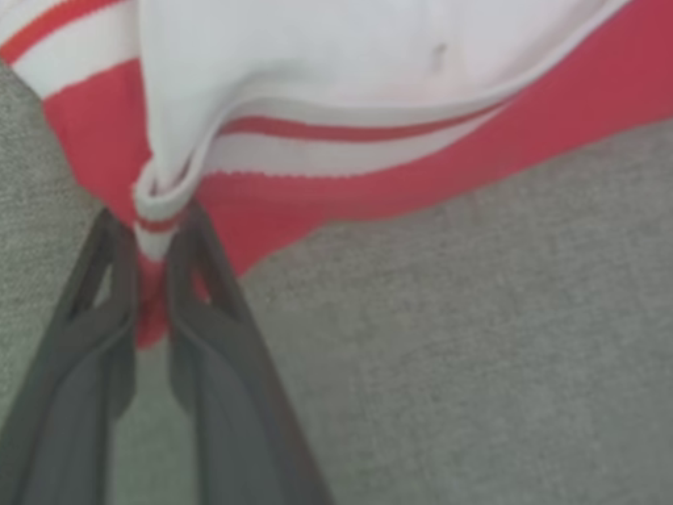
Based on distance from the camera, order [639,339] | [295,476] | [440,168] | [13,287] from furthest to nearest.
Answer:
[639,339] > [440,168] > [13,287] > [295,476]

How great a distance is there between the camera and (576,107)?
5.48 inches

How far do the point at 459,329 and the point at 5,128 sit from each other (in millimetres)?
98

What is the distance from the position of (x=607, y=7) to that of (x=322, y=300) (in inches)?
3.04

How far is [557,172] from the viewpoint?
14.8 cm

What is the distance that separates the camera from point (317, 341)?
0.131 meters

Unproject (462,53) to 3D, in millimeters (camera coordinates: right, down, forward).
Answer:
(23, -37, 123)

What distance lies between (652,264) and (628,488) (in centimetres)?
4.6

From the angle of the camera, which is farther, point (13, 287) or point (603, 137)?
point (603, 137)

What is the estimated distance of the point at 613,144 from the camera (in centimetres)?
15.2

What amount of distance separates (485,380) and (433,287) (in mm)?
21

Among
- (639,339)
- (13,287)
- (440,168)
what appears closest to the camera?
(13,287)

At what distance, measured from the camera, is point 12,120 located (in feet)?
0.367

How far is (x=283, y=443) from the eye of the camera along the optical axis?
66 millimetres

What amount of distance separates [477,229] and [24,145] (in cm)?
9.2

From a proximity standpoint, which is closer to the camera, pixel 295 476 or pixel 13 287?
pixel 295 476

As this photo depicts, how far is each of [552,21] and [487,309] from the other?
5.7 centimetres

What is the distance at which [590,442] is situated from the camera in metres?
0.150

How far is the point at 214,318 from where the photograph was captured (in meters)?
0.080

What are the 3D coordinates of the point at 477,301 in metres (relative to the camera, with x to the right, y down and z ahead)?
(0.027, 0.009, 0.141)

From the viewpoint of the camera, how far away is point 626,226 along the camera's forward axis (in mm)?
153

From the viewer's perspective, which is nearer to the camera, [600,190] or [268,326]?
[268,326]

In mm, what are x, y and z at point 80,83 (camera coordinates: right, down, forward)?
(-45, -30, 107)
